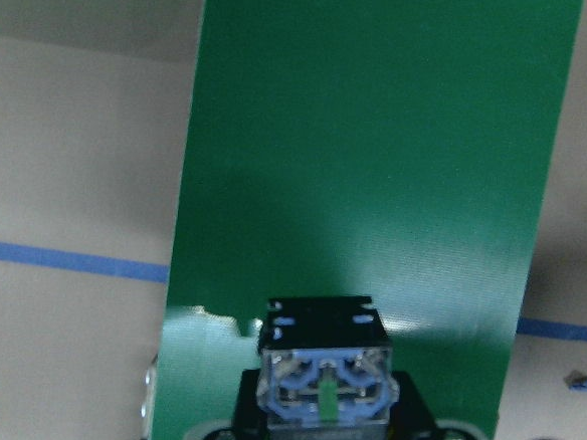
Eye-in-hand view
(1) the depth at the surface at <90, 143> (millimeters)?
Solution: 245 mm.
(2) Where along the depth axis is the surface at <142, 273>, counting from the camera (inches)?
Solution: 10.0 in.
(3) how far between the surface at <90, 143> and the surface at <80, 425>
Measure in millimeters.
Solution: 156 mm.
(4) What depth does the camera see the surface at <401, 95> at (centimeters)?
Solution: 17.8 cm.
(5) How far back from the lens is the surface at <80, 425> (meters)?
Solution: 0.259 m.
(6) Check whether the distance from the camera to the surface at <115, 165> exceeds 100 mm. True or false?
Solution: True.
